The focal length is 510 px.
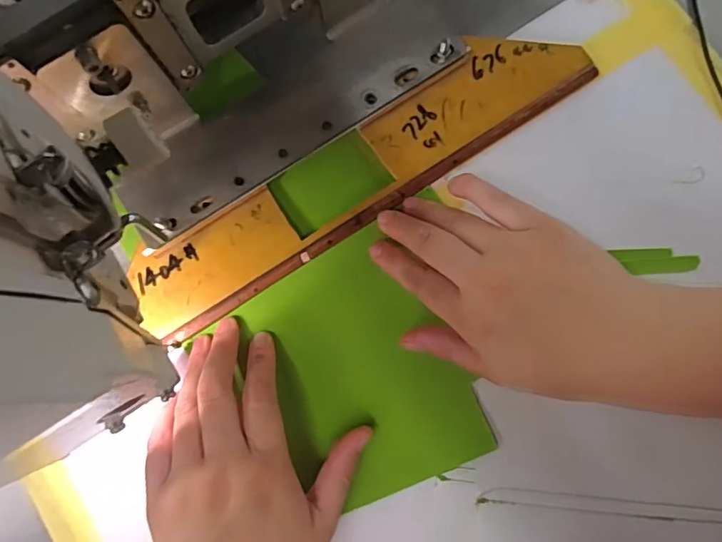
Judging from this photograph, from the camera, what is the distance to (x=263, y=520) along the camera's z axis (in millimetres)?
244

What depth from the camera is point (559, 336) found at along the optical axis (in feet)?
0.742

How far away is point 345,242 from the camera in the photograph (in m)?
0.300

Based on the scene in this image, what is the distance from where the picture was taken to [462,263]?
247mm

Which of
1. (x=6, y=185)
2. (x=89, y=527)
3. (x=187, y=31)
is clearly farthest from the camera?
(x=89, y=527)

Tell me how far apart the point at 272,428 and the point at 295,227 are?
0.117m

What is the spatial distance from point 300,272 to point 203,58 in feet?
0.426

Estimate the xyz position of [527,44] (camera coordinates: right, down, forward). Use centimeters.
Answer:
(10.1, -13.7, 30.8)

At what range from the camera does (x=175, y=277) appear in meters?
0.300

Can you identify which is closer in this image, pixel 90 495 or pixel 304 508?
pixel 304 508

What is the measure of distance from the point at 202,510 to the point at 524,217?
204 mm

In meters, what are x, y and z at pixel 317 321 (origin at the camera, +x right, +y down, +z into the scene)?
(-0.025, 0.030, 0.297)

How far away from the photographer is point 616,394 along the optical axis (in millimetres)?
228

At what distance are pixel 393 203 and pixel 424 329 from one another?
7.9cm

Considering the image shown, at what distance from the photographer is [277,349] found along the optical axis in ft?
0.966

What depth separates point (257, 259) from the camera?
0.982 feet

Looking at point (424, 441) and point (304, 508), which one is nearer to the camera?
point (304, 508)

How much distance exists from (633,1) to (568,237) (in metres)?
0.187

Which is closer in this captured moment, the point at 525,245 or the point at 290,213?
the point at 525,245

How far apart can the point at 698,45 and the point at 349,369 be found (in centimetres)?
28.6

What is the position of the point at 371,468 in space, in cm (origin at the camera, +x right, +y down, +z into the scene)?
(0.6, 10.9, 28.2)

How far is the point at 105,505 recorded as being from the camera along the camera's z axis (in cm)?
29.2

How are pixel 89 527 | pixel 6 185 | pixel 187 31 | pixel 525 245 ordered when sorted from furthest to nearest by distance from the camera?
pixel 89 527, pixel 187 31, pixel 525 245, pixel 6 185
